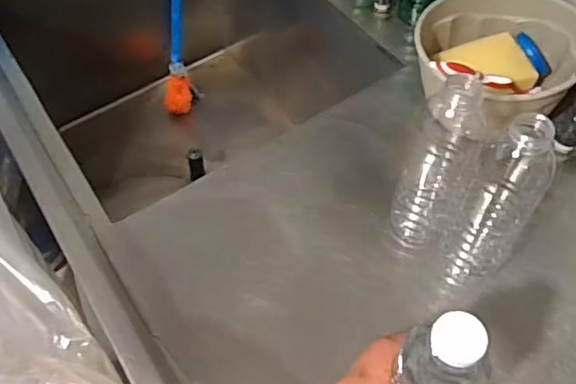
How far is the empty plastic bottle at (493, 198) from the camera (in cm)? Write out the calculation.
Edge pixels: (527, 112), (461, 285)
Real size ≈ 16.7 cm
Size in the image = √((527 − 461)² + (285 − 112)²) = 185 px
Focal length ≈ 580 px
Depth = focal length × real size / size in the image = 580 × 16.7 / 185 = 52.4 cm
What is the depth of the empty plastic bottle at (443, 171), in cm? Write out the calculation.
Edge pixels: (472, 75), (409, 248)
Real size ≈ 17.9 cm
Size in the image = √((472 − 409)² + (248 − 75)²) = 184 px
Depth = focal length × real size / size in the image = 580 × 17.9 / 184 = 56.4 cm
